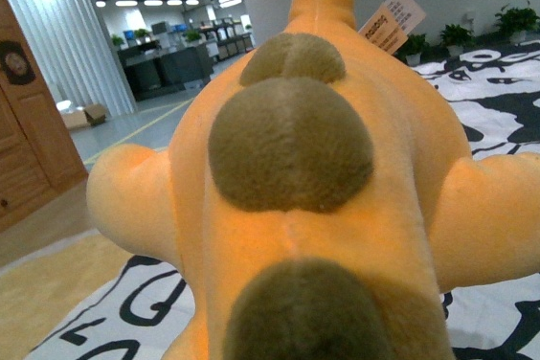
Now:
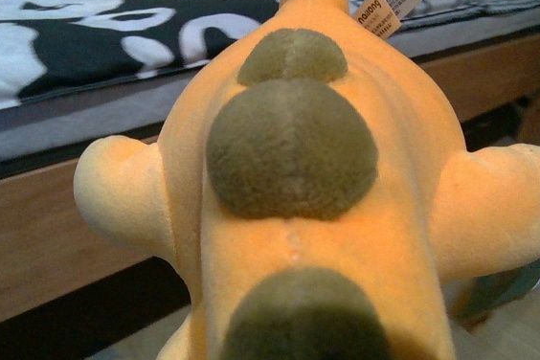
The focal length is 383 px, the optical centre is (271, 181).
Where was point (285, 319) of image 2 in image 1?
on the gripper
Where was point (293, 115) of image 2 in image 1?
moved
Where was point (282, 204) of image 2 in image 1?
moved
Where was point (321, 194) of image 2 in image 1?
moved
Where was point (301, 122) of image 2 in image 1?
moved
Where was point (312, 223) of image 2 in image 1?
moved
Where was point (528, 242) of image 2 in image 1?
moved
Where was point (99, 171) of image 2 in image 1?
moved
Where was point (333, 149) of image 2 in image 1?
moved
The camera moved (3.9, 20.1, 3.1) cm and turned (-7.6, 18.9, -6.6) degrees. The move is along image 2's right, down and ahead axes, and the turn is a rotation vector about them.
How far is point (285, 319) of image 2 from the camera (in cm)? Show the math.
Match in image 1: it moves with the camera, so can't triangulate
Depth by eye ≈ 5.5 cm
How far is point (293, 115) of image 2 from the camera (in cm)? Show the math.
Match in image 1: it moved, so can't triangulate
Depth by eye ≈ 6.1 cm
